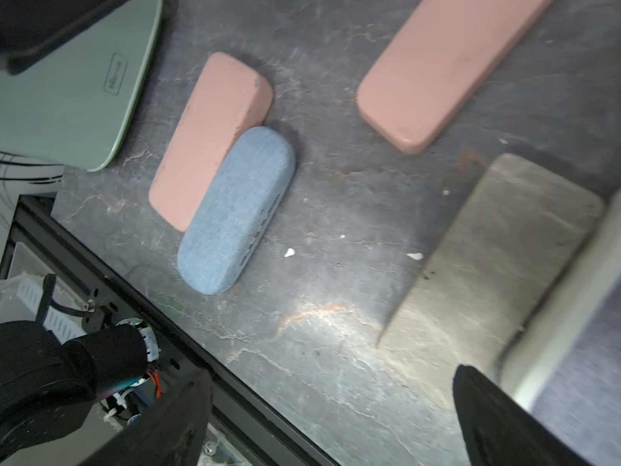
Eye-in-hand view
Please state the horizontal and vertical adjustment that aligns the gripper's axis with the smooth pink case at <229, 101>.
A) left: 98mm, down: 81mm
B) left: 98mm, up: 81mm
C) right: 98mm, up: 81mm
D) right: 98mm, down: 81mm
B) left: 98mm, up: 81mm
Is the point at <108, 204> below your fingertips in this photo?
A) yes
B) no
B) no
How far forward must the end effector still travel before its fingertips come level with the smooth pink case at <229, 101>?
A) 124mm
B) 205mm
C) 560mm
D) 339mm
B) 205mm
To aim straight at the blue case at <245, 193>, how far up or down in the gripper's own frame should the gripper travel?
Up: 15mm
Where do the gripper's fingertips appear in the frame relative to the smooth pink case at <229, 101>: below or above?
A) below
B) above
A) below
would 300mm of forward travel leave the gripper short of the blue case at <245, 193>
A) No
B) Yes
A) No
